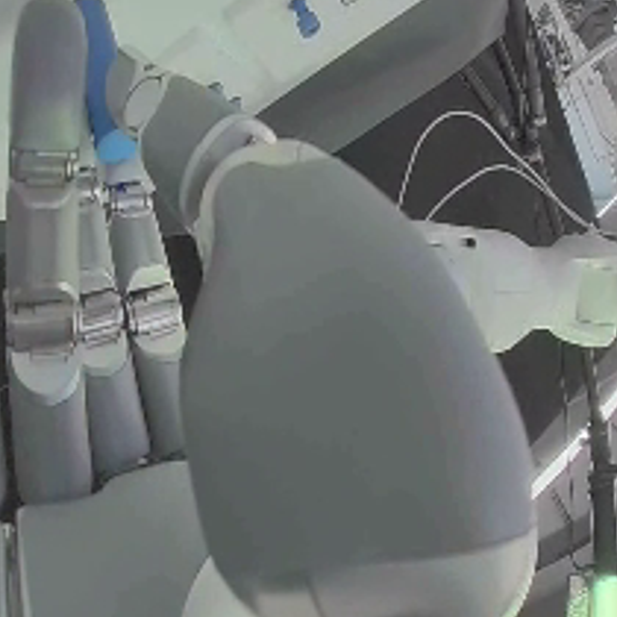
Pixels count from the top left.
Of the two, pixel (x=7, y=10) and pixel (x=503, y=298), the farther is pixel (x=503, y=298).
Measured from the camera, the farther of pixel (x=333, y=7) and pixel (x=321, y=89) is pixel (x=321, y=89).
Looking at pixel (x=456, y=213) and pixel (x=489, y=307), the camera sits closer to pixel (x=489, y=307).
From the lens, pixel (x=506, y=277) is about forty centimetres away.
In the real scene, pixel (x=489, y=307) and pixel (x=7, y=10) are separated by forty-two centimetres, point to point.
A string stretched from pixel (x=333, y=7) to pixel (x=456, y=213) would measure fifty-nine centimetres.
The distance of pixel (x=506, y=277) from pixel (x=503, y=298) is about two centimetres.
